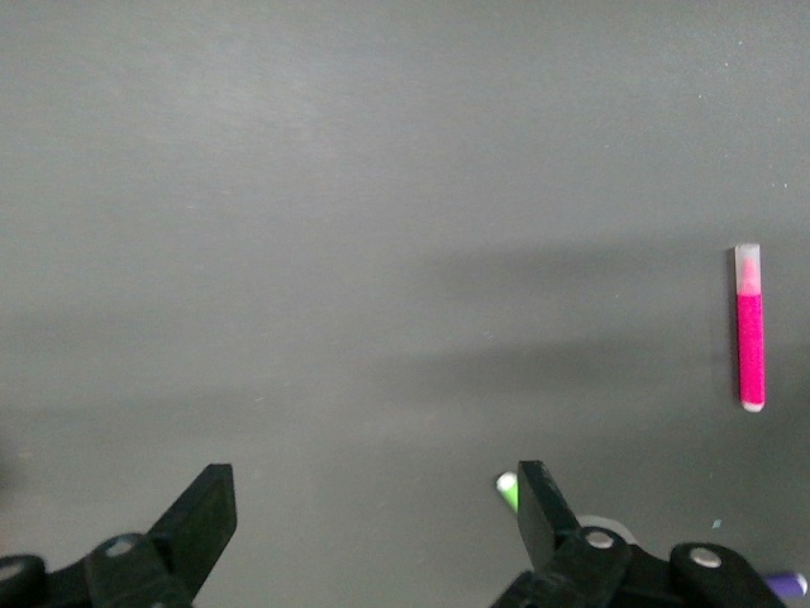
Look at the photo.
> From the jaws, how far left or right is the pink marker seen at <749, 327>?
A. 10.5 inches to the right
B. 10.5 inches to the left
A
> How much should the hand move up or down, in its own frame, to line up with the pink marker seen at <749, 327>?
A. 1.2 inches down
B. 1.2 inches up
B
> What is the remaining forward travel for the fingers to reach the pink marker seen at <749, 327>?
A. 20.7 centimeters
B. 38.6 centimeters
A
